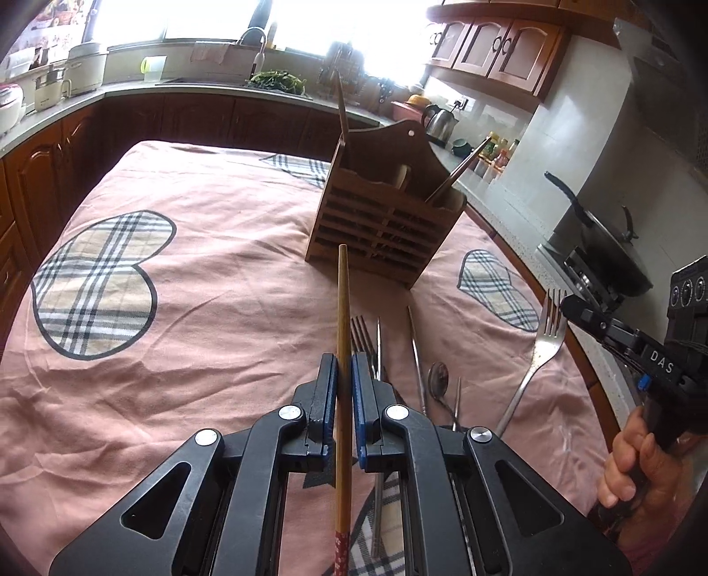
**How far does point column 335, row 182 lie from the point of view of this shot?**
roughly 25.1 cm

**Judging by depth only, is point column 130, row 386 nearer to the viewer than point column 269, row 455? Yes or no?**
no

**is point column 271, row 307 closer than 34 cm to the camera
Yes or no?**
yes

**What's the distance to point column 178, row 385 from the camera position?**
roughly 16.3 cm

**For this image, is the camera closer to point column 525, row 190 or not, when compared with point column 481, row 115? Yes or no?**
yes

